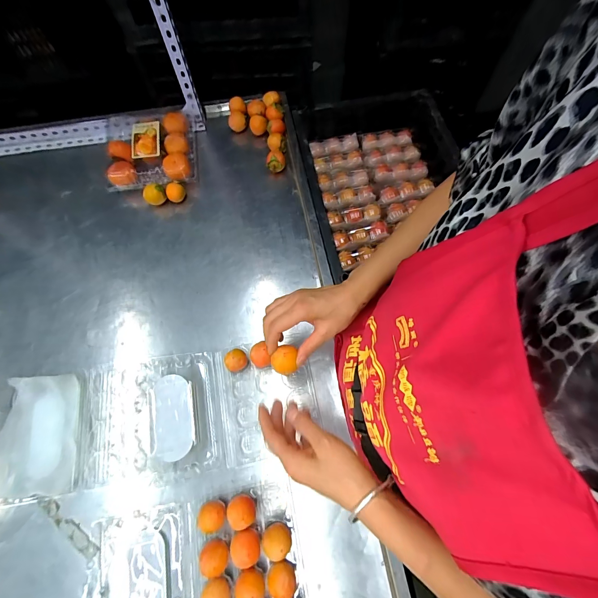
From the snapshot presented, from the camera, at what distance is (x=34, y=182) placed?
2.470 ft

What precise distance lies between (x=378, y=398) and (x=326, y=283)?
348 millimetres

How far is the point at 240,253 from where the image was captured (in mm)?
640

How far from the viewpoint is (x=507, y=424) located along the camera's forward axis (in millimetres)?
161

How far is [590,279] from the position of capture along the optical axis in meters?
0.149

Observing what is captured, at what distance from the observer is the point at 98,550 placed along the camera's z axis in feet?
1.543

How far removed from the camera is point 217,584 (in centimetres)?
42.4

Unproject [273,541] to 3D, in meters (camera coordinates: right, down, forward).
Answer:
(-0.036, 0.349, 0.432)

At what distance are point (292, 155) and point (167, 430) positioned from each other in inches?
24.83

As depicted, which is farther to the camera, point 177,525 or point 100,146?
point 100,146

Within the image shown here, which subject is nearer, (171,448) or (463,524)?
(463,524)

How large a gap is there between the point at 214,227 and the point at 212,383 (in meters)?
0.335

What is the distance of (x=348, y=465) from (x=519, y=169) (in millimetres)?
300

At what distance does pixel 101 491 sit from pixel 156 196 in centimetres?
56.6

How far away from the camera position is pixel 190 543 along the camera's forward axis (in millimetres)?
452

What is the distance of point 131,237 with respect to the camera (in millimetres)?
672

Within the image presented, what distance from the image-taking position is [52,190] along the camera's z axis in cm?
74.0

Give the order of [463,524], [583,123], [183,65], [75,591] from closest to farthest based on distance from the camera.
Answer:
[583,123], [463,524], [75,591], [183,65]

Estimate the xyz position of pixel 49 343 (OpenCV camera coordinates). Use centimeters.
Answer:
(-47.7, 8.5, 58.4)

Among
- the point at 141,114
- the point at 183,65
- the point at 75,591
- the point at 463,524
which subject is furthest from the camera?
the point at 141,114

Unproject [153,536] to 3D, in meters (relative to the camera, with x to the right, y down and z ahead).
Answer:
(-0.228, 0.372, 0.474)

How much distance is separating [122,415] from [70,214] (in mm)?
494
